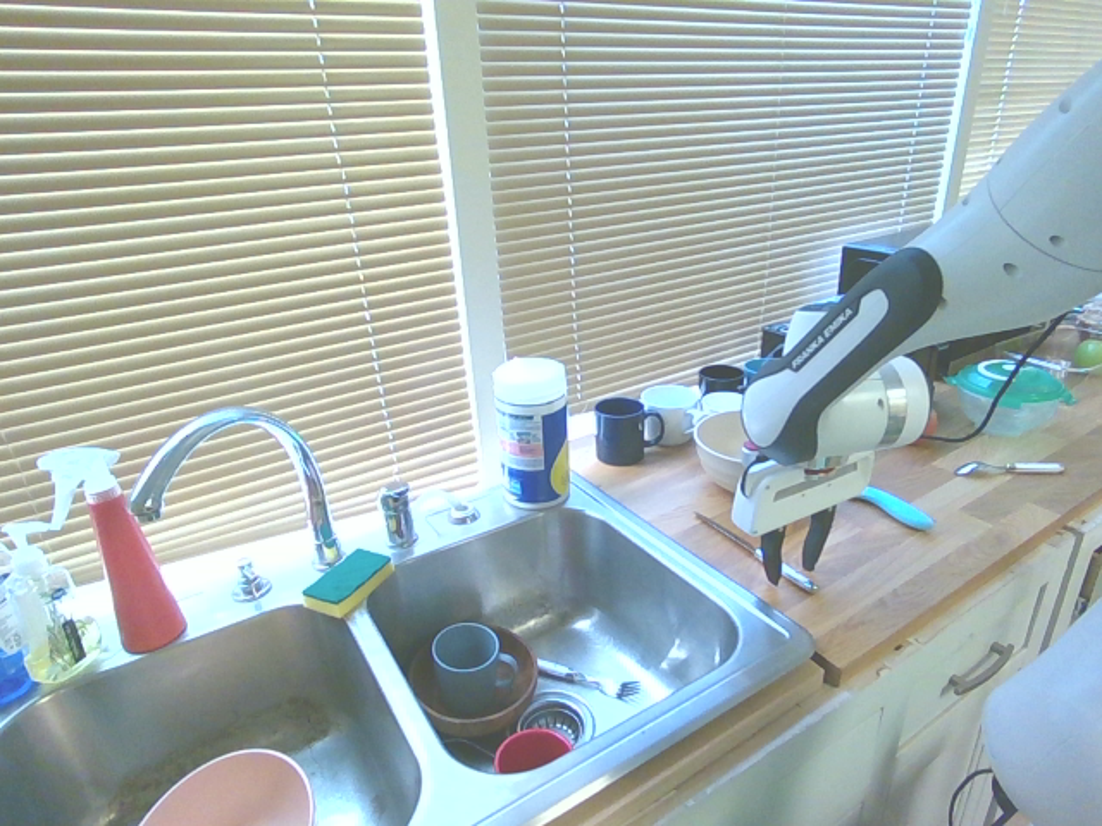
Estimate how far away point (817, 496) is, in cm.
80.1
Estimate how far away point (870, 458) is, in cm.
81.7
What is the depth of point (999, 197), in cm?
44.6
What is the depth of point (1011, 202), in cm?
43.8
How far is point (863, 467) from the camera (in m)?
0.825
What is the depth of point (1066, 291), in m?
0.446
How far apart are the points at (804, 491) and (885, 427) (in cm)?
17.4
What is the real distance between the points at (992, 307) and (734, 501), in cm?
36.6
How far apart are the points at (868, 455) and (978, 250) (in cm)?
39.4
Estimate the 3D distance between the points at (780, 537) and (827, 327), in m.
0.332
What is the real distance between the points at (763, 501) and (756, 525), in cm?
3.0
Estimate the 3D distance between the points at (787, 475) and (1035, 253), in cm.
37.2
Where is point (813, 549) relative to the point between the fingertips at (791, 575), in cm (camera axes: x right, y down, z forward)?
2.7, -3.3, -0.3
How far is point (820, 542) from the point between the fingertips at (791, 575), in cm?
5.6
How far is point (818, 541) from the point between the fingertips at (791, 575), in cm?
5.6
